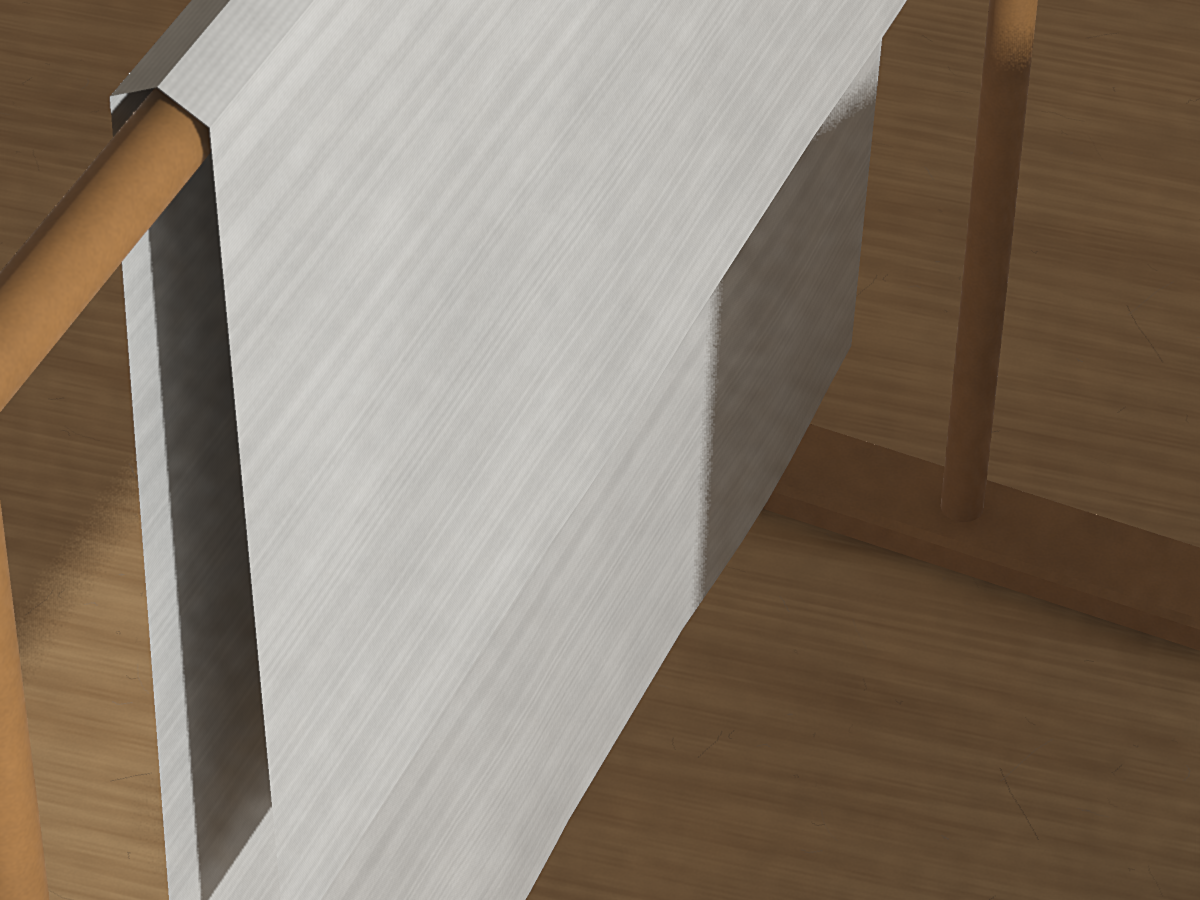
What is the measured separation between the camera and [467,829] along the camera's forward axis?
87.8 centimetres

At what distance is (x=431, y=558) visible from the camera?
73.1cm

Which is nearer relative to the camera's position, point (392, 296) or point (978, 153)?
point (392, 296)

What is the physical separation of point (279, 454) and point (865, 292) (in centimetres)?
62.3

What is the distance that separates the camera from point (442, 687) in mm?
756

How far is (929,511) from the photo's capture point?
1176mm

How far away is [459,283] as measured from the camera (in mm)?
705

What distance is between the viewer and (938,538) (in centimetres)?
116.9

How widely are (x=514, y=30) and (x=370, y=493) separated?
0.080 metres

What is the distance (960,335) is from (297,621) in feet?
1.561

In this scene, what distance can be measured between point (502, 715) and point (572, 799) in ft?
0.266

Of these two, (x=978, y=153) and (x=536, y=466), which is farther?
(x=978, y=153)

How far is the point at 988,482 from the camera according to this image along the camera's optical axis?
3.886 ft

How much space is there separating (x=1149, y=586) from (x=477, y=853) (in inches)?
12.73

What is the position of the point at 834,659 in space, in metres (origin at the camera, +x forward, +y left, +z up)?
(1.151, -0.064, -0.057)

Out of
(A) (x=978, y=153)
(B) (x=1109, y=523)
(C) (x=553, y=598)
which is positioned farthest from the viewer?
(B) (x=1109, y=523)

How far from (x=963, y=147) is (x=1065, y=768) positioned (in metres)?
0.257

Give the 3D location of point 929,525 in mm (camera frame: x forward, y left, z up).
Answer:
(1172, -92, -21)

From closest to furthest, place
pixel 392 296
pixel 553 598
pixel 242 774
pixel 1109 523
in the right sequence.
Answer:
pixel 392 296
pixel 242 774
pixel 553 598
pixel 1109 523

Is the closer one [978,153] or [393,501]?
[393,501]

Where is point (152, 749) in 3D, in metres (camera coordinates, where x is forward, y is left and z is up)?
(1.125, 0.120, -0.080)

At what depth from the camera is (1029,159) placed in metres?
1.304

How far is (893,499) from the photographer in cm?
117.9
